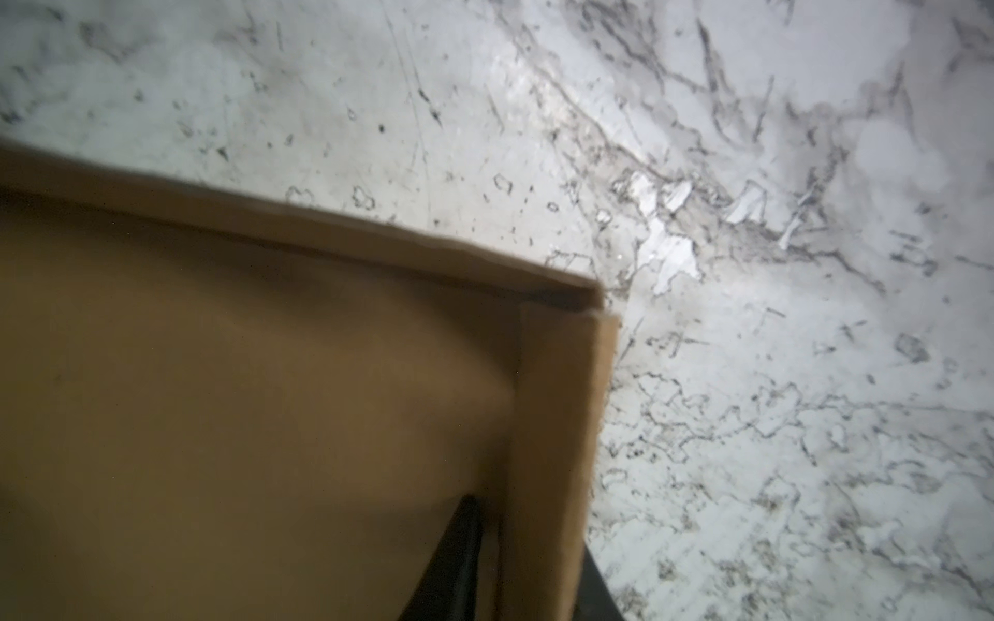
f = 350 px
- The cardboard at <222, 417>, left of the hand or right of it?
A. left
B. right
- A. left
